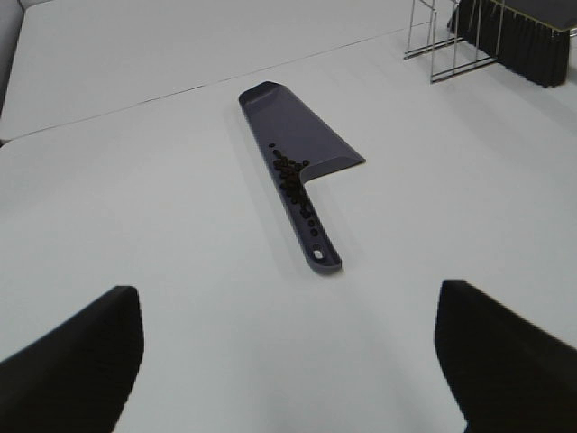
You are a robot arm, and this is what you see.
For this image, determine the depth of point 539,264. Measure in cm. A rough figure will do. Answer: 42 cm
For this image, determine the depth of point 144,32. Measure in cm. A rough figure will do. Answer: 87 cm
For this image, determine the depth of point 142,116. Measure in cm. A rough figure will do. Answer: 68 cm
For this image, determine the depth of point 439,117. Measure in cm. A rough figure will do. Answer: 59 cm
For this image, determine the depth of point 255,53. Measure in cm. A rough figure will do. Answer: 77 cm
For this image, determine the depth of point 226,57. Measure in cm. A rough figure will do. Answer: 77 cm
